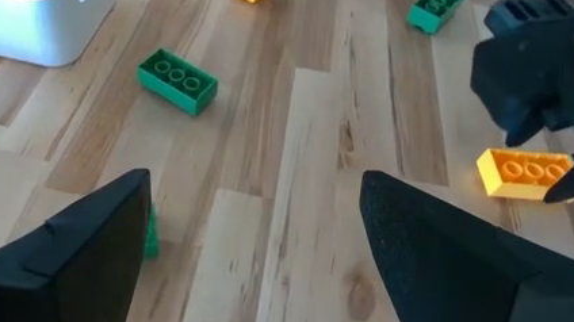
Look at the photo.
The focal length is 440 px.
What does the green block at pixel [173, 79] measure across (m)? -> about 0.036 m
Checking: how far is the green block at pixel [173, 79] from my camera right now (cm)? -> about 36.8 cm
